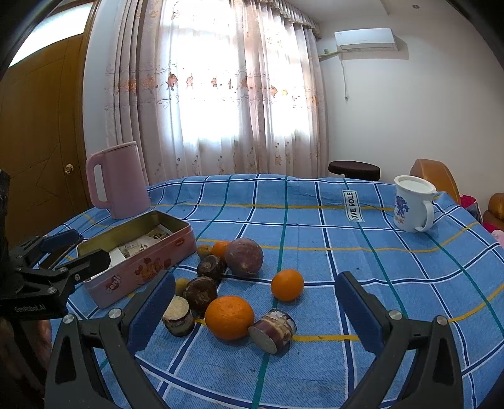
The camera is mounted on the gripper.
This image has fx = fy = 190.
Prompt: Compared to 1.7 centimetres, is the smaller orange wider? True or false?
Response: true

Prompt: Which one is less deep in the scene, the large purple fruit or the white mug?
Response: the large purple fruit

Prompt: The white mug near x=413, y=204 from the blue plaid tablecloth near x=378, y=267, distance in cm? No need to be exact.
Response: 17 centimetres

